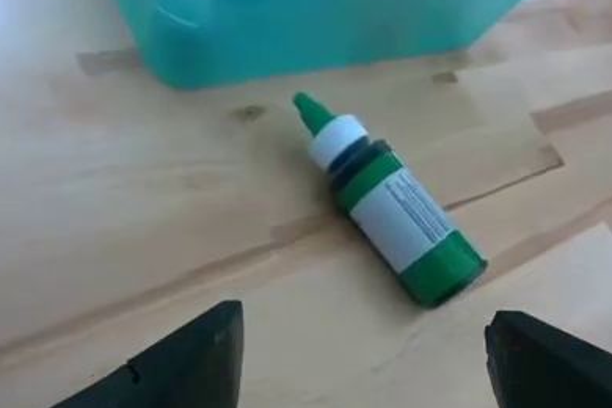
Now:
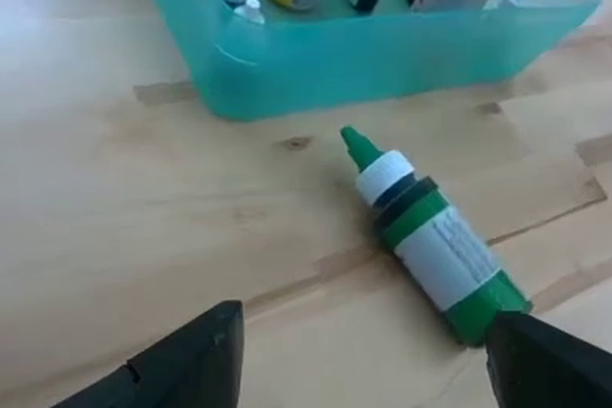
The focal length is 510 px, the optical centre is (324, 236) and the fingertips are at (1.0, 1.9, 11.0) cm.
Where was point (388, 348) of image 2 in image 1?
[346, 312]
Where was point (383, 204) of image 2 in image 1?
[336, 169]
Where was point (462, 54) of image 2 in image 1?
[415, 19]
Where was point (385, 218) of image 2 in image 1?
[338, 182]
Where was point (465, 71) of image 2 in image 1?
[419, 39]
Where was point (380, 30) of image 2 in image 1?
out of view
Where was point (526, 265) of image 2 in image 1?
[483, 229]
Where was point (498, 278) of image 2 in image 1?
[453, 239]
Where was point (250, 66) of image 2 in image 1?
[195, 28]
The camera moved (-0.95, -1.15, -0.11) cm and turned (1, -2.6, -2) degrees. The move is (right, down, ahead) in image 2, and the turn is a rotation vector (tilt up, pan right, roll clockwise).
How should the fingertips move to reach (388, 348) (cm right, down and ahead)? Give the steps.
Match in image 1: (346, 312)
Lens distortion: small
Corrected for the turn = (346, 312) rotated by (-1, 2.6, 2) degrees = (366, 322)
Disparity in y = 322 - 348 = -26 px
Pixels from centre = 322 - 236 = 86 px
Depth = (focal length * move down - pixels from centre * move ahead) / disparity = (510 * (-1.15) - 86 * (-0.11)) / (-26) = (-586.5 - (-9.46)) / (-26) = -577.04 / (-26) = 22.2 cm
Right of the camera = (x - centre x) * depth / focal length = (388 - 324) * 22.2 / 510 = 2.8 cm
Down from the camera = (y - centre y) * depth / focal length = (348 - 236) * 22.2 / 510 = 4.9 cm
From the fingertips = (right, down, depth) - fingertips = (2.8, 4.9, 22.2) - (1.0, 1.9, 11.0) = (1.8, 3.0, 11.2) cm
Would the fingertips close on that exact spot? no
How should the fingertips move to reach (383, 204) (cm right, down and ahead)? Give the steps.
Match in image 1: (336, 169)
Lens distortion: small
Corrected for the turn = (336, 169) rotated by (-1, 2.6, 2) degrees = (361, 179)
Disparity in y = 179 - 204 = -25 px
Pixels from centre = 179 - 236 = -57 px
Depth = (focal length * move down - pixels from centre * move ahead) / disparity = (510 * (-1.15) - (-57) * (-0.11)) / (-25) = (-586.5 - 6.27) / (-25) = -592.77 / (-25) = 23.7 cm
Right of the camera = (x - centre x) * depth / focal length = (383 - 324) * 23.7 / 510 = 2.7 cm
Down from the camera = (y - centre y) * depth / focal length = (204 - 236) * 23.7 / 510 = -1.5 cm
From the fingertips = (right, down, depth) - fingertips = (2.7, -1.5, 23.7) - (1.0, 1.9, 11.0) = (1.7, -3.4, 12.7) cm
Would the fingertips close on that exact spot? no
